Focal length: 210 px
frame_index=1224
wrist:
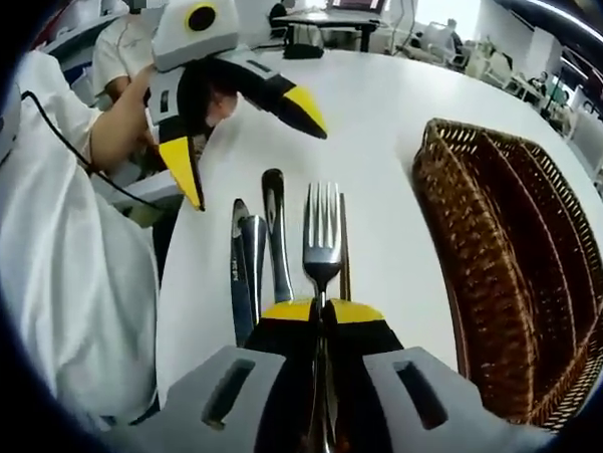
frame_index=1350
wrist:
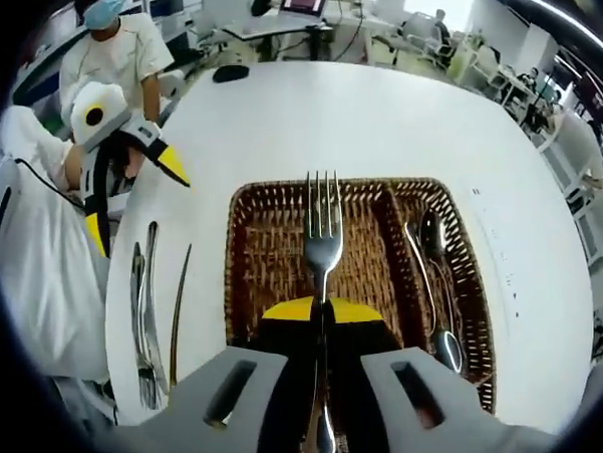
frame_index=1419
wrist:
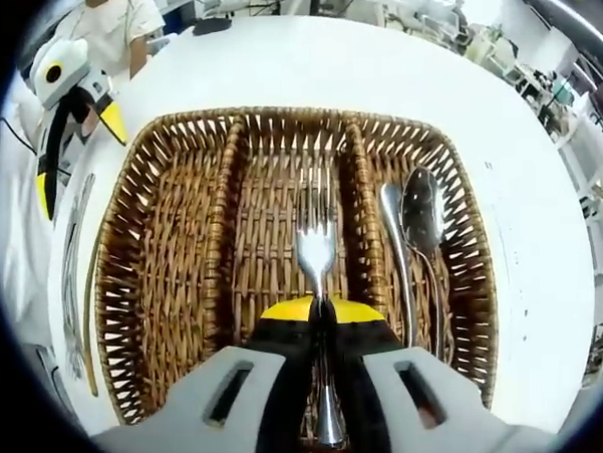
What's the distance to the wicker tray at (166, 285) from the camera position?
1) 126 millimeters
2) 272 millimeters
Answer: 1) 126 millimeters
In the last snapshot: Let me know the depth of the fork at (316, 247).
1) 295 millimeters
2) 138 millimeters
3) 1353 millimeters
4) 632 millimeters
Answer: 2) 138 millimeters
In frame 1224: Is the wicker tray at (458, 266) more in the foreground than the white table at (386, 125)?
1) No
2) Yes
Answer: 2) Yes
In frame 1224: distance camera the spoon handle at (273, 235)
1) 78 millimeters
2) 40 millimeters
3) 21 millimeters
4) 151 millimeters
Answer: 4) 151 millimeters
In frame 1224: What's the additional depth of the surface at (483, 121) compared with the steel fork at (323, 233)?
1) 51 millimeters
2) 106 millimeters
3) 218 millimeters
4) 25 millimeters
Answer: 2) 106 millimeters
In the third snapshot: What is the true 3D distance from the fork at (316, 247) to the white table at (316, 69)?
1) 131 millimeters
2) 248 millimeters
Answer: 2) 248 millimeters
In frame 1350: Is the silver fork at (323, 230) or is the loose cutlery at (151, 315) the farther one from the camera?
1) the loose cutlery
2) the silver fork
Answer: 1) the loose cutlery
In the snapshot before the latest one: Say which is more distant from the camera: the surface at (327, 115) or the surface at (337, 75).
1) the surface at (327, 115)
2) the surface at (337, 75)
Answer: 2) the surface at (337, 75)
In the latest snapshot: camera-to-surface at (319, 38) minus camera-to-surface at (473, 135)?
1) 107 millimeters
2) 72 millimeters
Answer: 2) 72 millimeters
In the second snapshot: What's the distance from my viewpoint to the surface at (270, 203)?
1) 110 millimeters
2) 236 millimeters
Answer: 2) 236 millimeters
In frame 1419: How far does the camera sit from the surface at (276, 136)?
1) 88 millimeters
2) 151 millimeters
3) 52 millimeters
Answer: 2) 151 millimeters
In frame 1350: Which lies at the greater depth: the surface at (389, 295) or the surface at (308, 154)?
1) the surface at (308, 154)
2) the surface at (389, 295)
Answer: 1) the surface at (308, 154)
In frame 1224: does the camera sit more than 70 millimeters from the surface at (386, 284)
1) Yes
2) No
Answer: 1) Yes
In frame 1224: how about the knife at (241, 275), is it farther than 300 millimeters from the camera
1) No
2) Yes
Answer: 1) No
